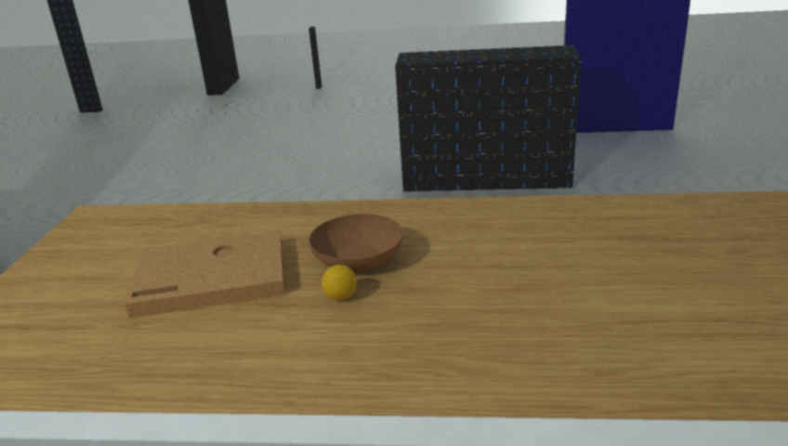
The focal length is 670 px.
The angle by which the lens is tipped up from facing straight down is 62°.
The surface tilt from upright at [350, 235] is 49°.
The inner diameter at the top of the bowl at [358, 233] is 0.123 m.
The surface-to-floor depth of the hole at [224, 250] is 0.006 m.
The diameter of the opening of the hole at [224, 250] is 0.031 m.
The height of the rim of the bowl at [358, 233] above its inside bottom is 0.035 m.
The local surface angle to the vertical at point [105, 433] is 90°.
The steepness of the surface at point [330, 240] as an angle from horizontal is 44°.
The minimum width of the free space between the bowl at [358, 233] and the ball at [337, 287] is 0.009 m.
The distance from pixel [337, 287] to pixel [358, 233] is 0.161 m.
